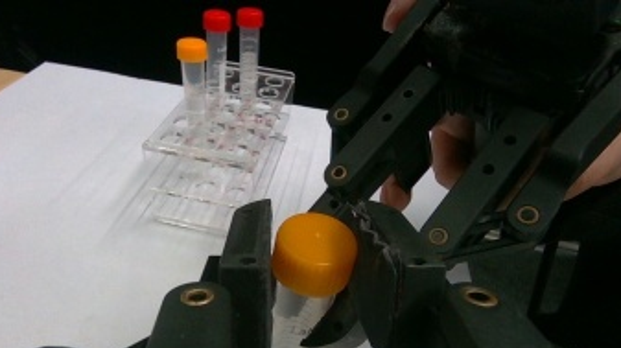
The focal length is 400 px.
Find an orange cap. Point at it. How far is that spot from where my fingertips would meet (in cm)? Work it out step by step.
Where the fingertips would meet: at (310, 248), depth ≈ 11.4 cm
Orange cap: at (316, 247), depth ≈ 9.1 cm
Forward = object depth − fingertip depth = 9.1 − 11.4 = -2.3 cm
Right of the fingertips ≈ -0.1 cm
Down from the fingertips ≈ -0.2 cm
Distance = √(forward² + right² + down²) = √((-2.3)² + (-0.1)² + (-0.2)²) = 2.3 cm
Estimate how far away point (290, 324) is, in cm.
11.1
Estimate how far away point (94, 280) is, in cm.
27.3
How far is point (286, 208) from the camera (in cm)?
34.6
